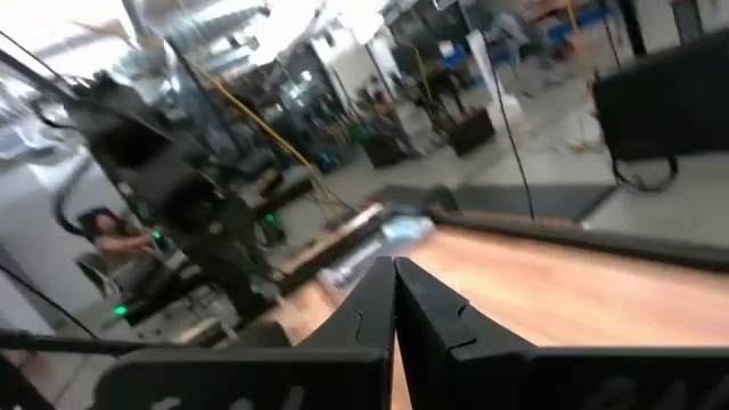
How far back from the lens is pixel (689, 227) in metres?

1.50 m

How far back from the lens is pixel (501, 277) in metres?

0.46 m

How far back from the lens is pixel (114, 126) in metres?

0.32 m

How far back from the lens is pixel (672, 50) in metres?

1.79 m

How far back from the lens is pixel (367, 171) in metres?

5.29 m

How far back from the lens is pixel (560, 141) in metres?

2.99 m

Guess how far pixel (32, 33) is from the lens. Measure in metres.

3.25 m

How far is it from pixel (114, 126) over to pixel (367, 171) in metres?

5.00 m

